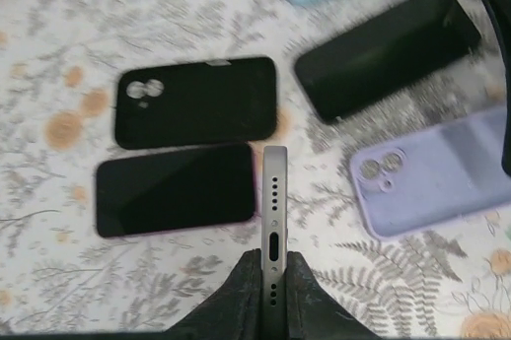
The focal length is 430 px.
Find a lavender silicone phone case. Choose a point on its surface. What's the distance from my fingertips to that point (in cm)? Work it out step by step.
Where the fingertips would meet: pixel (275, 261), depth ≈ 14.9 cm
Lavender silicone phone case: pixel (429, 177), depth ≈ 33.4 cm
Forward = object depth − fingertip depth = 33.4 − 14.9 = 18.5 cm
Right of the fingertips ≈ 11.8 cm
Down from the fingertips ≈ -4.2 cm
Straight-line distance = √(forward² + right² + down²) = √(18.5² + 11.8² + (-4.2)²) = 22.3 cm
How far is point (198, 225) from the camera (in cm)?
35.5
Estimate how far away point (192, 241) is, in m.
0.360
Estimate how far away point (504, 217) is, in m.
0.320
